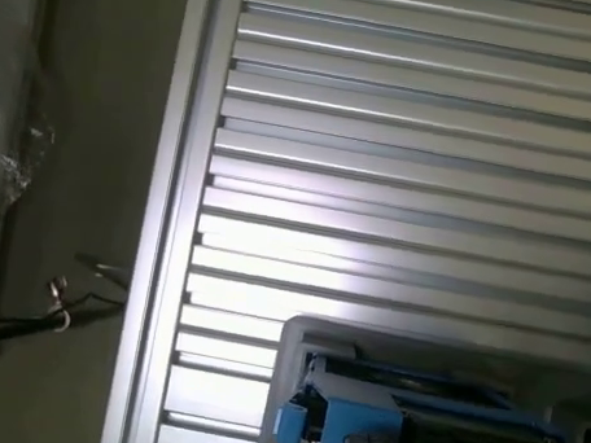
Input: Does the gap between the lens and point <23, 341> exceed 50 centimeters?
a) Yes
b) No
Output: a)
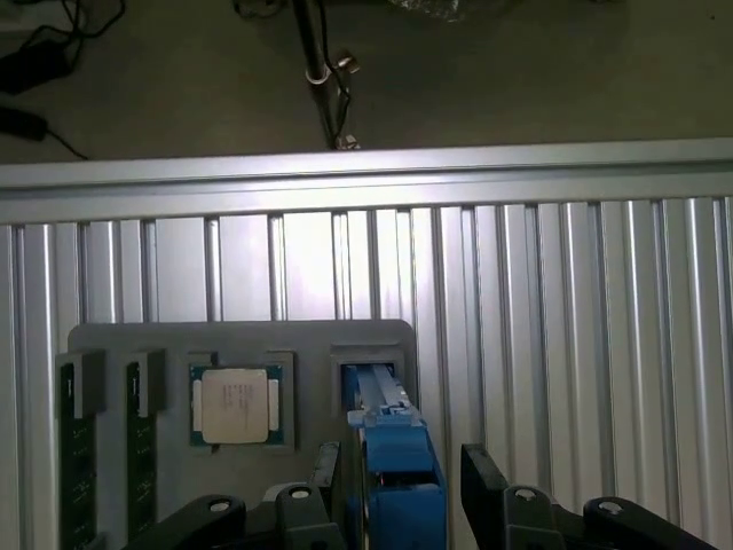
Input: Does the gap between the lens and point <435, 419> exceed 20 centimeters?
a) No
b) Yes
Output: b)
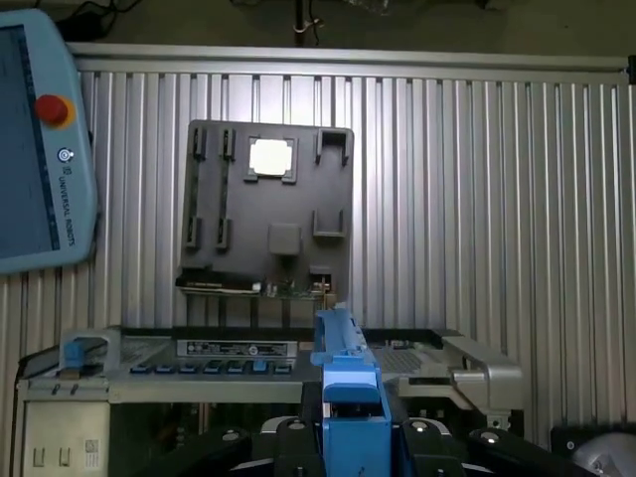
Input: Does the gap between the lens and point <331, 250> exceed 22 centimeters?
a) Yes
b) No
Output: a)
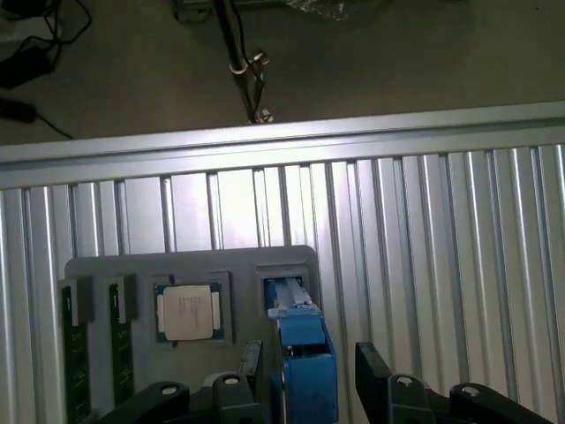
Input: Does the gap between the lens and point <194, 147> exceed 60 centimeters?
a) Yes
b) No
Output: b)
